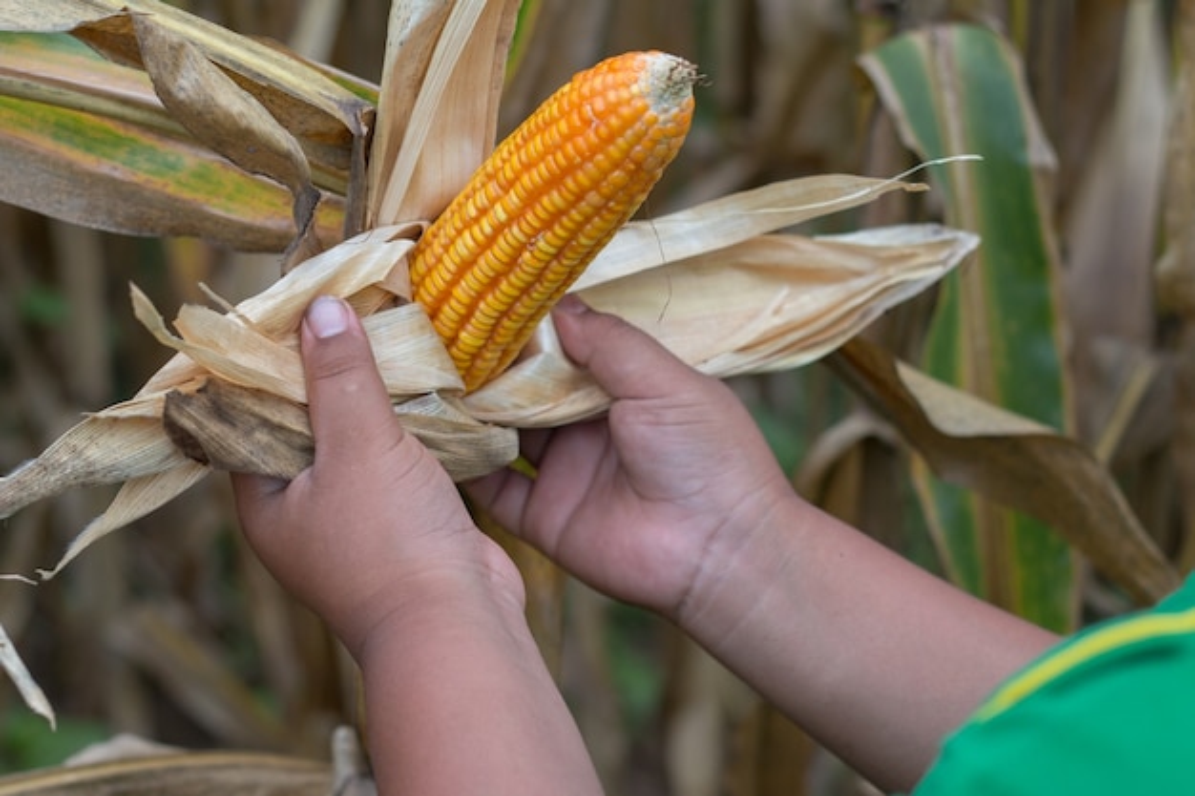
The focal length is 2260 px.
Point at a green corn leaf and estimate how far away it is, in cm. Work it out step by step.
Pixel: (989, 294)
Opposite edges: (961, 25), (1024, 615)
Size in the image = √((1024 - 961)² + (615 - 25)²) = 593 px
Physical size ≈ 24.0 cm
Distance = focal length · physical size / size in the image = 2260 · 24.0 / 593 = 91.5 cm
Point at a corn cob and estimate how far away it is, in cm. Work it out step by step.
Pixel: (548, 205)
Opposite edges: (441, 335), (670, 56)
Size in the image = √((670 - 441)² + (335 - 56)²) = 361 px
Physical size ≈ 10.8 cm
Distance = focal length · physical size / size in the image = 2260 · 10.8 / 361 = 67.6 cm
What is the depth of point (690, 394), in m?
0.757
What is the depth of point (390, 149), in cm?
71.7
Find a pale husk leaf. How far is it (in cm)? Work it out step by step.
Pixel: (735, 314)
Opposite edges: (464, 401), (972, 237)
Size in the image = √((972 - 464)² + (401 - 237)²) = 534 px
Physical size ≈ 18.6 cm
Distance = focal length · physical size / size in the image = 2260 · 18.6 / 534 = 78.7 cm
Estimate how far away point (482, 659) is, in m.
0.652
